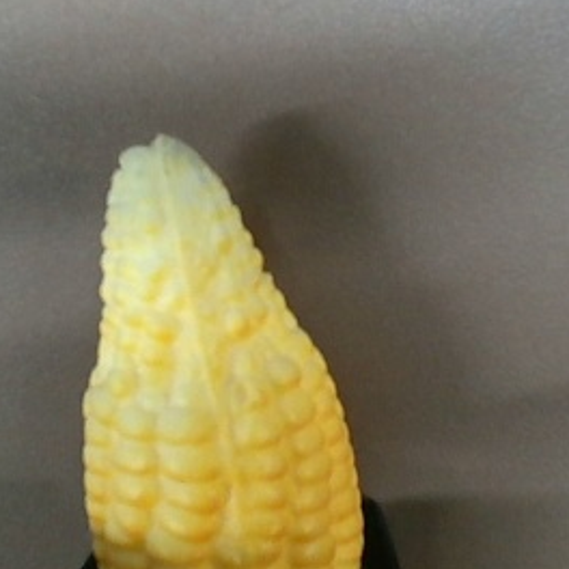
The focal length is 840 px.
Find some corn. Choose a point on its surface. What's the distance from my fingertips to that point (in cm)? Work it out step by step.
Where the fingertips would meet: pixel (252, 539), depth ~ 16.4 cm
Corn: pixel (223, 481), depth ~ 11.2 cm
Ahead = object depth - fingertip depth = 11.2 - 16.4 = -5.2 cm
Right of the fingertips ~ -0.1 cm
Down from the fingertips ~ -2.7 cm
Straight-line distance = sqrt(ahead**2 + right**2 + down**2) = sqrt((-5.2)**2 + (-0.1)**2 + (-2.7)**2) = 5.9 cm
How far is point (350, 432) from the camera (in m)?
0.15
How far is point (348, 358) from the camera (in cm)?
14.3
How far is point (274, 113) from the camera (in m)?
0.13
